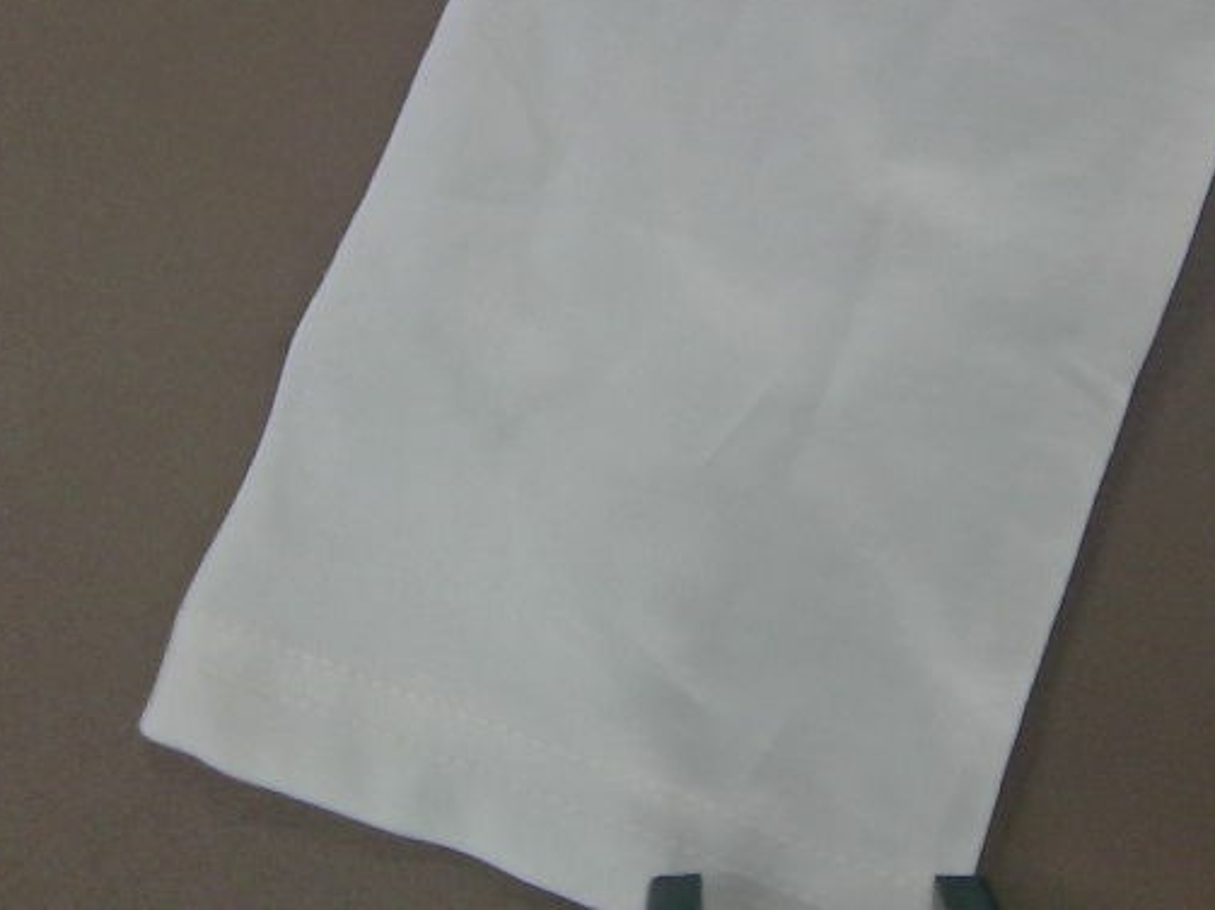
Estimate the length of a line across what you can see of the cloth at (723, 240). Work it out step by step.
Real size ≈ 12.5 cm
Opposite edges: (400, 126), (1129, 383)
Size in pixels = sqrt((1129 - 400)^2 + (383 - 126)^2) = 773 px
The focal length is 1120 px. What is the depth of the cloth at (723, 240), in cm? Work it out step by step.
Distance from the camera = focal length * real size / size in pixels = 1120 * 12.5 / 773 = 18.1 cm
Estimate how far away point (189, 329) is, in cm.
18.2
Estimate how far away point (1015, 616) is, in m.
0.164
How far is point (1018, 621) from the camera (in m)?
0.164
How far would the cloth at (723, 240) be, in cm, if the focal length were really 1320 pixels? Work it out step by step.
Distance from the camera = focal length * real size / size in pixels = 1320 * 12.5 / 773 = 21.3 cm
